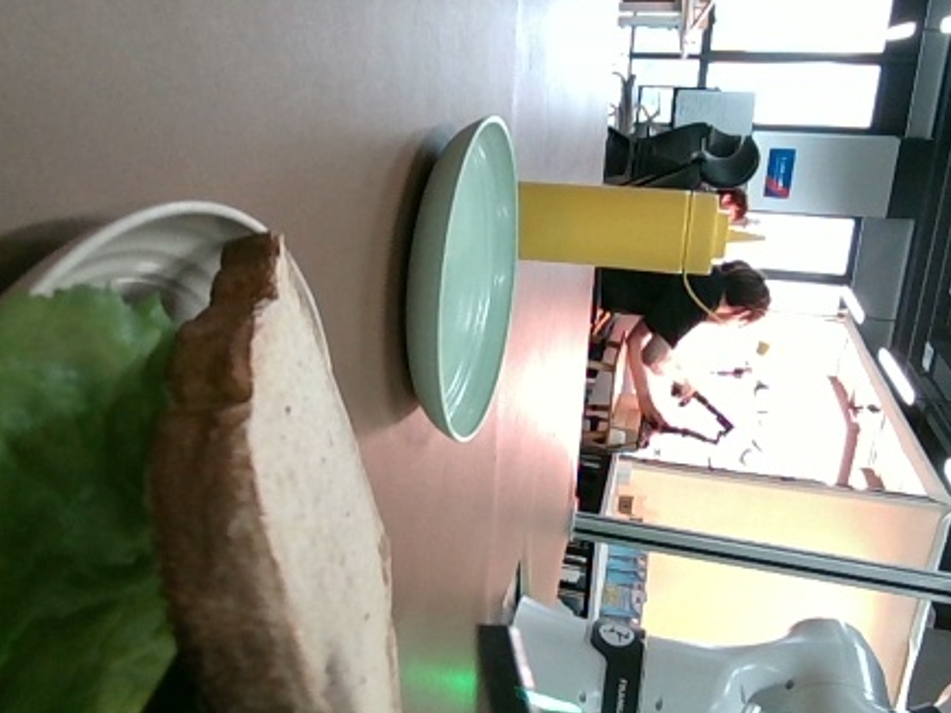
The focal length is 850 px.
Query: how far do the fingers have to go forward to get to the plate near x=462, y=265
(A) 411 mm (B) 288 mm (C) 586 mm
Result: A
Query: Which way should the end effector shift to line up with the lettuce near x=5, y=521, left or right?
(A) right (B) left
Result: B
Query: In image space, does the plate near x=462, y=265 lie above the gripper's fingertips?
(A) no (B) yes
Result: B
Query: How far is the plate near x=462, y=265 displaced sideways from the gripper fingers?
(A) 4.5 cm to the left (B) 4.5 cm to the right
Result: B
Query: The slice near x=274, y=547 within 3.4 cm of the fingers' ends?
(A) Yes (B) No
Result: B
